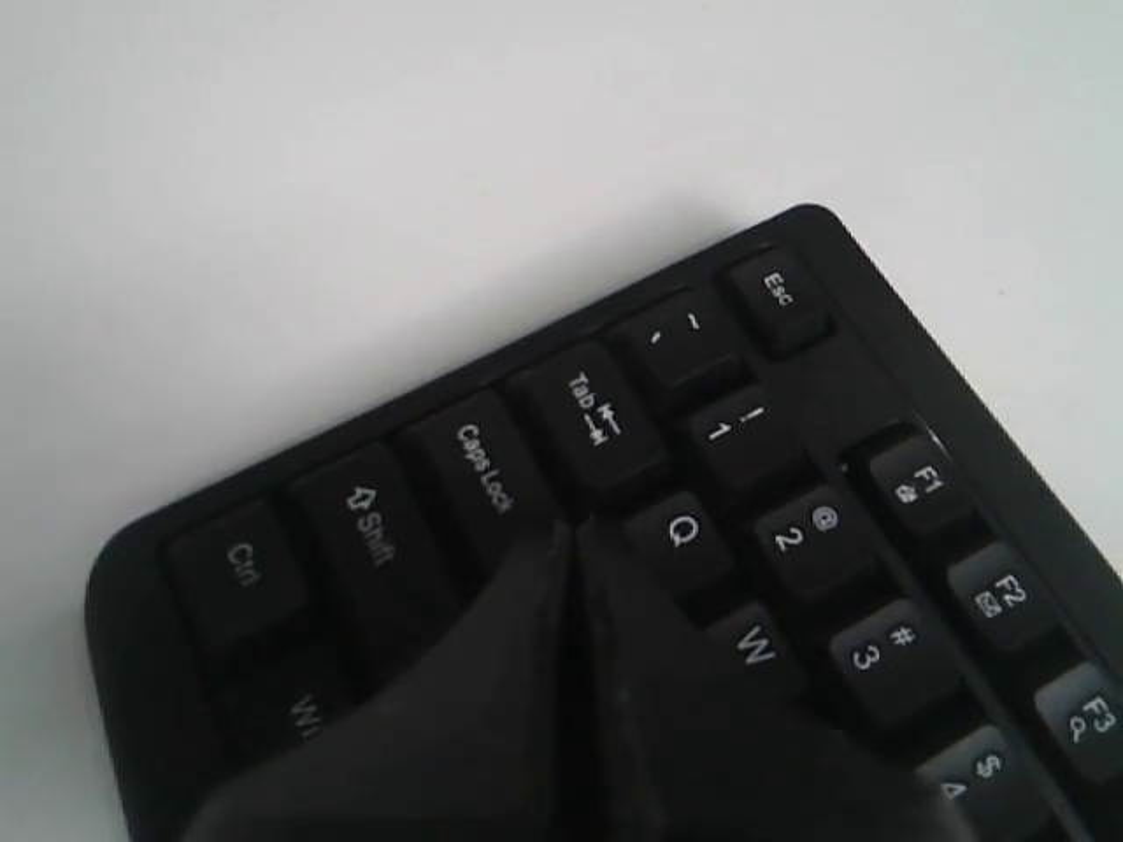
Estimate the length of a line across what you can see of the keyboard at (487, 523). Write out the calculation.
Actual size: about 14.3 cm
Endpoints: (132, 523), (1074, 523)
Size in pixels = 1074 - 132 = 942 px
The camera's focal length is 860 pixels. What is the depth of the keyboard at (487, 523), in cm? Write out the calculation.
Distance from the camera = focal length * actual size / size in pixels = 860 * 14.3 / 942 = 13.1 cm
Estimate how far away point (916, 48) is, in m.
0.196
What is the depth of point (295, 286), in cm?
16.7
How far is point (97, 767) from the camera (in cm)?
13.4
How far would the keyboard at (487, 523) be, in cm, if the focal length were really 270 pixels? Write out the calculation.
Distance from the camera = focal length * actual size / size in pixels = 270 * 14.3 / 942 = 4.1 cm
